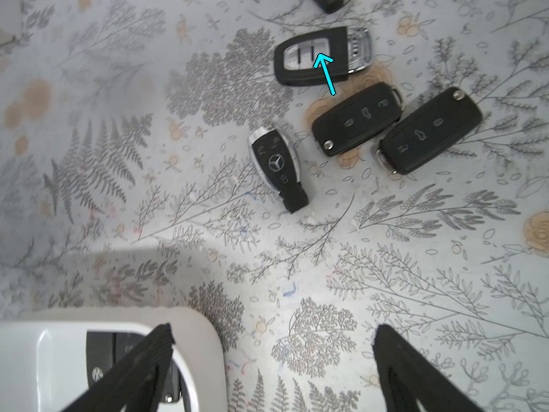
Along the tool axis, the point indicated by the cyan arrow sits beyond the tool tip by 6.1 inches.
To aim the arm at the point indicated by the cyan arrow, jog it 1.5 inches to the right and 4.2 inches up.
